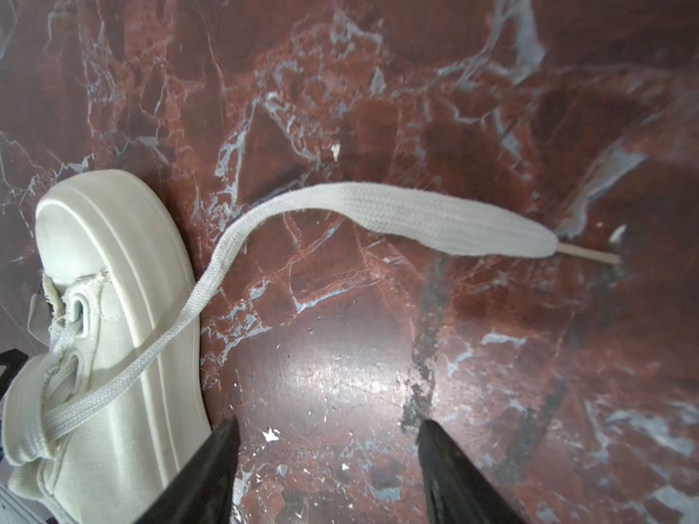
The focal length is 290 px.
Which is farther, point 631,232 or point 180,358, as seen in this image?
point 180,358

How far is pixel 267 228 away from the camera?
6.01 inches

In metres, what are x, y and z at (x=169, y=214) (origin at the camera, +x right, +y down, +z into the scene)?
(-0.115, -0.028, 0.178)

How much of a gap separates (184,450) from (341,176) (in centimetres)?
19.2

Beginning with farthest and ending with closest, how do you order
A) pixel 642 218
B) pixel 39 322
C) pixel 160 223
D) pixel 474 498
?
pixel 39 322, pixel 160 223, pixel 642 218, pixel 474 498

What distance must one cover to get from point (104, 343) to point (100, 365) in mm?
12

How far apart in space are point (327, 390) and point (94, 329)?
0.13 meters

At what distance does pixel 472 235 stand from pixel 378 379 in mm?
78

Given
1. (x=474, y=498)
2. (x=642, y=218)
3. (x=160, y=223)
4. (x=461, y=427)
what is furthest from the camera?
(x=160, y=223)

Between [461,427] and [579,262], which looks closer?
[579,262]

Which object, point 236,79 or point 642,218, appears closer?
point 642,218

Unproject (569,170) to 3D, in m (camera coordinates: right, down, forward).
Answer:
(0.071, -0.028, 0.103)

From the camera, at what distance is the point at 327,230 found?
0.14 metres

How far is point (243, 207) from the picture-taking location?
0.510ft

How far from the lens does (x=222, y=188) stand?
158mm

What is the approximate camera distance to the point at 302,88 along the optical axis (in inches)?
5.09

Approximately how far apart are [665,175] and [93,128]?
0.29 meters

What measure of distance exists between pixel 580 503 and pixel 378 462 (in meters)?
0.08

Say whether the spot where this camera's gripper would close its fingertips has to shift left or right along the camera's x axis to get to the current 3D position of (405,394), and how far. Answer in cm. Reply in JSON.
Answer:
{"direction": "right", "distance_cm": 3.5}

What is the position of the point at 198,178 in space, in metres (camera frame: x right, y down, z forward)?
(-0.087, -0.045, 0.163)

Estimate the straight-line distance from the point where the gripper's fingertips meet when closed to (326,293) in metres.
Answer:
0.07

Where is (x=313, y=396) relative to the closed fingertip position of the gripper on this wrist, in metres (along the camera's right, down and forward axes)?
(-0.012, 0.020, 0.072)

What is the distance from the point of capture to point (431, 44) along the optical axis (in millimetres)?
109

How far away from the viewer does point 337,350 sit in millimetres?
152

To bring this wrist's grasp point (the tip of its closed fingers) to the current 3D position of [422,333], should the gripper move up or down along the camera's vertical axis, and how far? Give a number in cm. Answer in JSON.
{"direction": "up", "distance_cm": 2.1}

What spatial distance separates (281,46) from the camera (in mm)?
129

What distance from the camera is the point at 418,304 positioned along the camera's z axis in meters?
0.13
